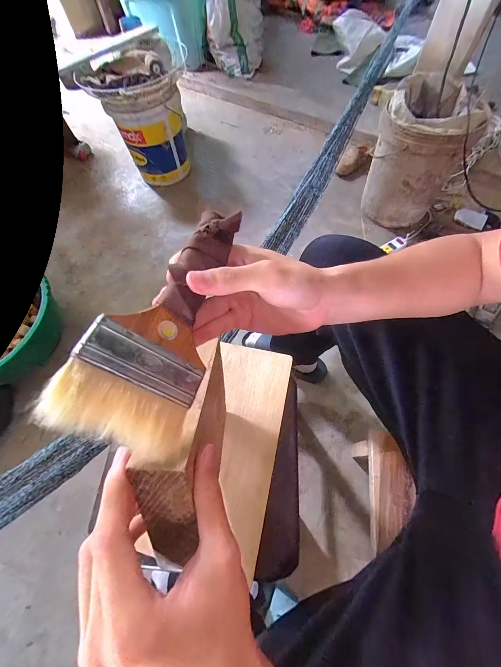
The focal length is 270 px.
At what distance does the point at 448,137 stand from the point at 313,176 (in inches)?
18.31

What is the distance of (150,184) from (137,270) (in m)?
0.572

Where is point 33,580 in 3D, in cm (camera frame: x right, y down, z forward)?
(-54.6, 62.2, 66.8)

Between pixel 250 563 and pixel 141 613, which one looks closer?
pixel 141 613

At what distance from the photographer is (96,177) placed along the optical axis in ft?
4.646

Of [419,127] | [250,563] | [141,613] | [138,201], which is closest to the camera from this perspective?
[141,613]

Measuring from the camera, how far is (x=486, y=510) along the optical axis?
30.9cm

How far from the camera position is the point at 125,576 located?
12.8cm

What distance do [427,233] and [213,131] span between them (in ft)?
4.699

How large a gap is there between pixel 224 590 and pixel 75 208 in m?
1.514

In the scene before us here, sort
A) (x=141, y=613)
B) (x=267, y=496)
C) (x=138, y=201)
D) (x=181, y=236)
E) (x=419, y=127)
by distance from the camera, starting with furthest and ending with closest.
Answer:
(x=138, y=201)
(x=181, y=236)
(x=419, y=127)
(x=267, y=496)
(x=141, y=613)

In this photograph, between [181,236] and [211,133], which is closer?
[181,236]

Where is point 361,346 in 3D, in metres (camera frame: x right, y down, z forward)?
(0.151, 0.018, 0.361)

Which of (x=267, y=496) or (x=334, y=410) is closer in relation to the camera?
(x=267, y=496)

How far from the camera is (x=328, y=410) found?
2.612 ft

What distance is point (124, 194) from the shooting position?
1.392 metres

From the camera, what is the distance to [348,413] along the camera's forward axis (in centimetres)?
79.3

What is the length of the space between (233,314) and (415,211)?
1.119 meters

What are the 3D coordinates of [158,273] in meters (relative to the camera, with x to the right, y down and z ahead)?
(-0.400, -0.260, 1.152)

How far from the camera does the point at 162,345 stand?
168 millimetres

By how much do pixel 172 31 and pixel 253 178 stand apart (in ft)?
4.706

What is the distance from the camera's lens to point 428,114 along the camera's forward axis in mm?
887

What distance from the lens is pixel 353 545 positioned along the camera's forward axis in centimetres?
64.4
